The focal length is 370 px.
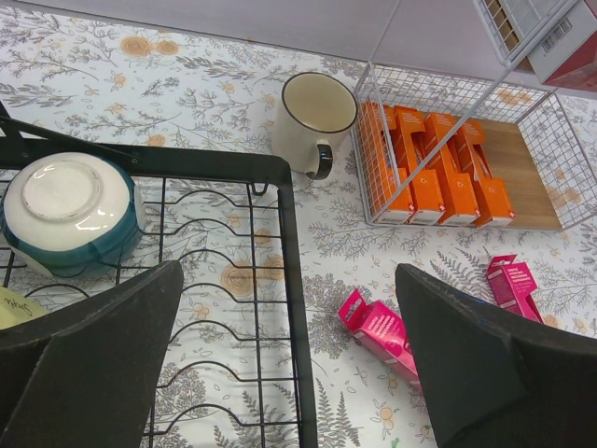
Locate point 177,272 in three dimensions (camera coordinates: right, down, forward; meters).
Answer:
(-0.046, 0.018, 0.148)

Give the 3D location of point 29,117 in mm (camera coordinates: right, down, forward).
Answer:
(-299, -126, 413)

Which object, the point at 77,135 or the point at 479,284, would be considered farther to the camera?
the point at 479,284

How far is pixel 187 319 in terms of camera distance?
35.6 centimetres

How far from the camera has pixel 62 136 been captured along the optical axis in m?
0.317

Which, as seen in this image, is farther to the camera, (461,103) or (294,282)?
(461,103)

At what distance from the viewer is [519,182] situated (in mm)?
530

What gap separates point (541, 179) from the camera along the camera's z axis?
54.5 cm

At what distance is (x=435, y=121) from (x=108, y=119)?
416 millimetres

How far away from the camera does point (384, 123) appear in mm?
445

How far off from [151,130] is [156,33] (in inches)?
6.88

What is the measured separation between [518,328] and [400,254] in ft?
1.225

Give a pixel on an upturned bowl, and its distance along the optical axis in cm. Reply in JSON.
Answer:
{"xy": [70, 210], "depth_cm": 28.6}

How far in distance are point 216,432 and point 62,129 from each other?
0.366 metres

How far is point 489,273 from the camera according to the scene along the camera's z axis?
0.455m

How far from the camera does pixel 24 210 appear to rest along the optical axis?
0.281 metres

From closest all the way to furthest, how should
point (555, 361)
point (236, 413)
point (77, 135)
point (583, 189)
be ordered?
1. point (555, 361)
2. point (236, 413)
3. point (77, 135)
4. point (583, 189)

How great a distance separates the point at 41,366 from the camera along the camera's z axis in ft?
0.220
